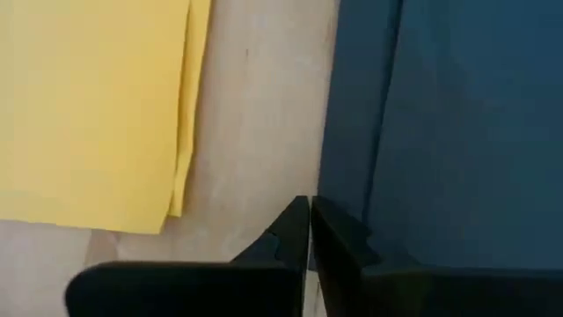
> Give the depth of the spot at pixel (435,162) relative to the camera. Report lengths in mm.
106 mm.
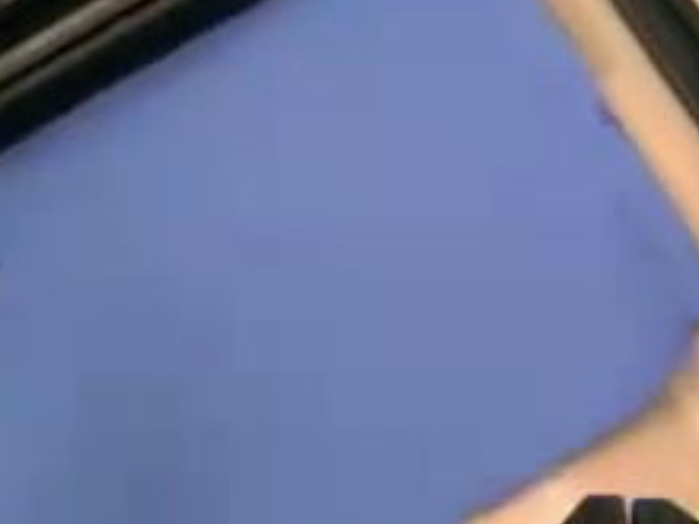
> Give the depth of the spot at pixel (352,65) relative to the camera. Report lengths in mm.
438 mm.
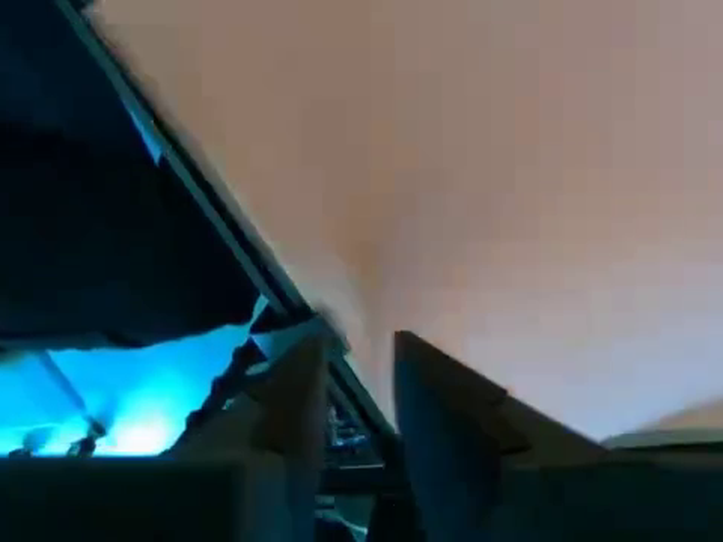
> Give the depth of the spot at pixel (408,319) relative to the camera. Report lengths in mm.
236 mm.
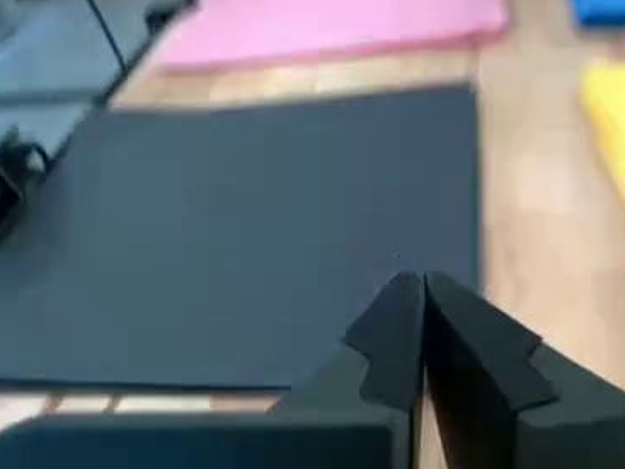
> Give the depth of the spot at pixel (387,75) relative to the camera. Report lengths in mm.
414 mm.
